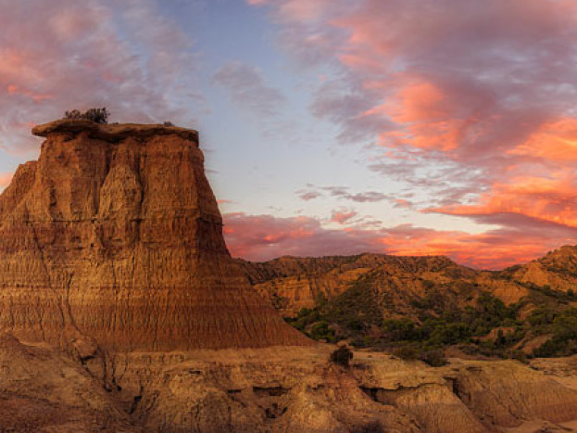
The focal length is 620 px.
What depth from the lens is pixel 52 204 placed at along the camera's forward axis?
3429cm

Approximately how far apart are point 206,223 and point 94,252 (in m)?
5.89

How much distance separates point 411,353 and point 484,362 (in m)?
4.72

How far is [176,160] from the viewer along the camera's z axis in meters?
34.8

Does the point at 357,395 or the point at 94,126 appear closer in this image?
the point at 357,395

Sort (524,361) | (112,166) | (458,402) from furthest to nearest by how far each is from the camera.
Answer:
(524,361) > (112,166) > (458,402)

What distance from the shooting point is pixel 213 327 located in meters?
32.2

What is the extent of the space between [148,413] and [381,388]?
1129 cm

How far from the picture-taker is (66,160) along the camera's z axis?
3504cm

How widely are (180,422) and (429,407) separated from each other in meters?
11.9

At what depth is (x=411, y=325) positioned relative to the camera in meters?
75.3

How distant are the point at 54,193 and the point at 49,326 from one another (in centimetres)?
744

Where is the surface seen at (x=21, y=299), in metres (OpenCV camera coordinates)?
(-12.96, 4.11, 31.82)

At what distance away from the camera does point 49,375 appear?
959 inches

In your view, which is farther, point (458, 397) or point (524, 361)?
point (524, 361)

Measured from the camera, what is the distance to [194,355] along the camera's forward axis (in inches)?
1201

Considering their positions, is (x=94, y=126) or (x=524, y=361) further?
(x=524, y=361)

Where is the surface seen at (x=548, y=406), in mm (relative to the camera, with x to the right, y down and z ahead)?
(14302, 10439, 32170)

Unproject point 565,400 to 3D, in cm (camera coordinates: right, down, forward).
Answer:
(1555, 1030, 3279)

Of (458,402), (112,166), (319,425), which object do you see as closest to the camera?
(319,425)

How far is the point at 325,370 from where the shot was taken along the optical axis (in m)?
30.7

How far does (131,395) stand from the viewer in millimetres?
27742

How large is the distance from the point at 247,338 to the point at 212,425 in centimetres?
676
